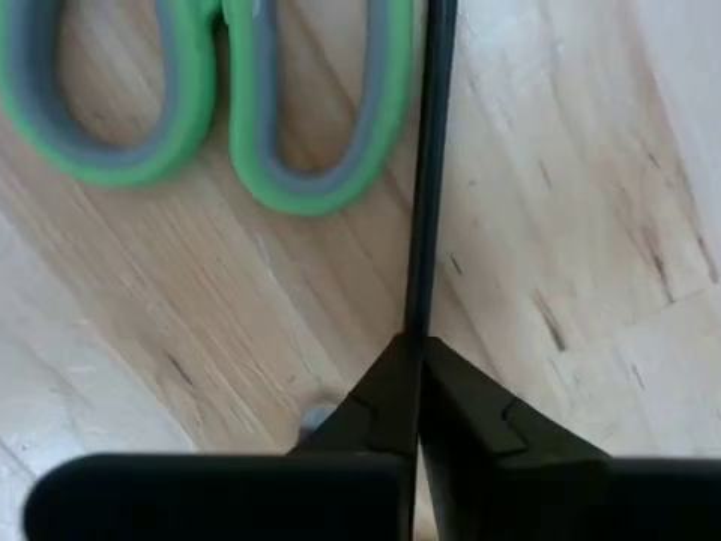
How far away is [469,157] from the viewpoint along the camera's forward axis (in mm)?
99

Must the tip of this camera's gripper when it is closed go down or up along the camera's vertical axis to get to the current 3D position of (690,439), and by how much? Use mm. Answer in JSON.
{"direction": "down", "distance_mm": 24}

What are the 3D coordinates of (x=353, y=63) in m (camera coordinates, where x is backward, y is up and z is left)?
(-0.094, 0.040, 0.001)

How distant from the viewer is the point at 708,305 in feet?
0.357

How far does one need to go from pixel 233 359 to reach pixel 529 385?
72 mm

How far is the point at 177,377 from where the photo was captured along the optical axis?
0.393 feet

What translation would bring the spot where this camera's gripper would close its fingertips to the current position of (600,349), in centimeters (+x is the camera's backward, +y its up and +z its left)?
(-0.5, 0.0, -4.3)

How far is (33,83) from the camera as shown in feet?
0.304

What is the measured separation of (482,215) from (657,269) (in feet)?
0.137

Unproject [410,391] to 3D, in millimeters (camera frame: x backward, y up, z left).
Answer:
(-76, -19, -8)

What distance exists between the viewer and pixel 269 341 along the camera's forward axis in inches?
4.55

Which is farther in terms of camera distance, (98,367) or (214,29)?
(98,367)

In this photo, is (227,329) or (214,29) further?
(227,329)

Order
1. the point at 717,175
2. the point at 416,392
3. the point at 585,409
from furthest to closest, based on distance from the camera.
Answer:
the point at 585,409 → the point at 717,175 → the point at 416,392

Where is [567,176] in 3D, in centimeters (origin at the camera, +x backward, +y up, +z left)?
(-10.0, 1.9, -4.3)

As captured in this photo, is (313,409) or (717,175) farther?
(313,409)

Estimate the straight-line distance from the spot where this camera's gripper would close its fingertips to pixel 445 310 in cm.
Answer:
1.2

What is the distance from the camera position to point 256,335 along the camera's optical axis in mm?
115

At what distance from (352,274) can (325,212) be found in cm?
1.6

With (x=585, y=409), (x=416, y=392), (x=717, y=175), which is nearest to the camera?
(x=416, y=392)

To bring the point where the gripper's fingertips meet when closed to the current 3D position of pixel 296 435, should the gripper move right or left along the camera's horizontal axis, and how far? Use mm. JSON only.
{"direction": "left", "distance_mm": 30}

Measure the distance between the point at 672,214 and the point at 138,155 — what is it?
11.0cm

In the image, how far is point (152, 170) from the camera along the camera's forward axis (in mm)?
96

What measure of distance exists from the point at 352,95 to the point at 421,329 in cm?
5.3

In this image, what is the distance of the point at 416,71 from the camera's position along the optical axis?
9.3 cm

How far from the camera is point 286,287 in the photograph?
111 mm

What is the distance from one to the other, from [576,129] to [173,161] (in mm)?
80
